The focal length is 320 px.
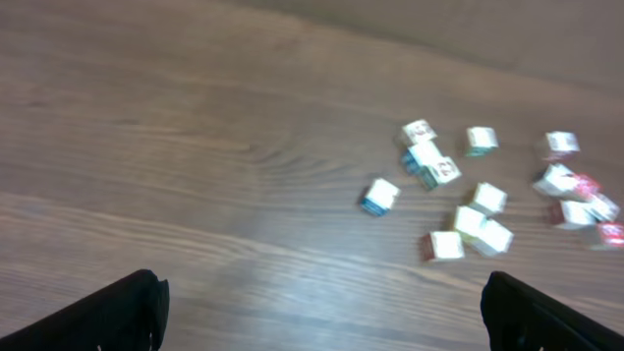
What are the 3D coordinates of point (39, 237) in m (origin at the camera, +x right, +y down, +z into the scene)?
(-0.284, 0.065, 0.330)

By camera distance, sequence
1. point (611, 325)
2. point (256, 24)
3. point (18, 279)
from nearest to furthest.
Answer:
point (18, 279) < point (611, 325) < point (256, 24)

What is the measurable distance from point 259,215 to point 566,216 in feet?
1.291

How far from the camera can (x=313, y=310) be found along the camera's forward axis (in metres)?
0.341

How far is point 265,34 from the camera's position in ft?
1.622

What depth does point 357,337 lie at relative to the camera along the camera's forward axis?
337 millimetres

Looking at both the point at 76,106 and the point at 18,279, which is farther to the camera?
the point at 76,106

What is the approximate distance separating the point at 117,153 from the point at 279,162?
0.194m

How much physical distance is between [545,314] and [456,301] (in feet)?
1.121

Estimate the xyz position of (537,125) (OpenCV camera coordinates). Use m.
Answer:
(0.359, -0.080, 0.503)

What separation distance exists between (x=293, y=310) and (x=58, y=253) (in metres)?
0.250

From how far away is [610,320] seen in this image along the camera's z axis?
387mm

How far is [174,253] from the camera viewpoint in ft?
1.128

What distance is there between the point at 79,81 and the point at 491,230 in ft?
1.814

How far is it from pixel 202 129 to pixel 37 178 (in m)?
0.186

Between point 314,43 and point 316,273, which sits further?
point 314,43

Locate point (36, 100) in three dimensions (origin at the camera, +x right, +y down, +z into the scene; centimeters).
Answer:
(-34.0, -9.2, 39.3)

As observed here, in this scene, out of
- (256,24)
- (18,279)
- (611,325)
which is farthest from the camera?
(256,24)

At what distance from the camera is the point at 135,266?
0.332 meters

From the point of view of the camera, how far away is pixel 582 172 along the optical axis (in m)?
0.476

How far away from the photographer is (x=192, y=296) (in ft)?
1.080

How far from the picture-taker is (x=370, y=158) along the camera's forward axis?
0.430 metres

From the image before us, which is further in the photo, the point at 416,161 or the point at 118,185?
the point at 416,161
